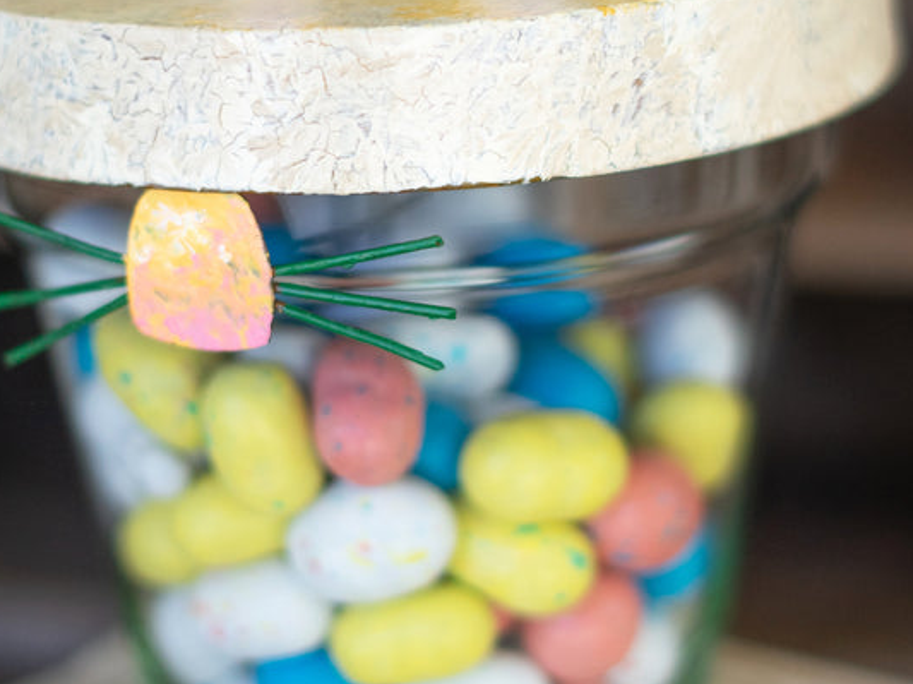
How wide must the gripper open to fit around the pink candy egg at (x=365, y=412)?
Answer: 16 millimeters.
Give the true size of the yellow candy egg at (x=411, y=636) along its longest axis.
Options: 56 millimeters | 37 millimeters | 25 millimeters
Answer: 25 millimeters
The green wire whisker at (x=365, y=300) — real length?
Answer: 26 millimeters.
